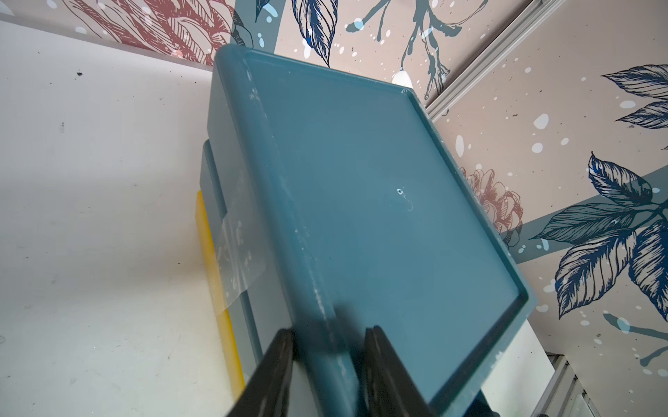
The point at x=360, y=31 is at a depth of 52.8cm.
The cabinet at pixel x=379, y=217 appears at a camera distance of 14.2cm.
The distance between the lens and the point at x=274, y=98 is 13.9cm.
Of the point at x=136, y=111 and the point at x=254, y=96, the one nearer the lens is the point at x=254, y=96.
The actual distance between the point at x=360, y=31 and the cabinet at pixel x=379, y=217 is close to 53.9cm.
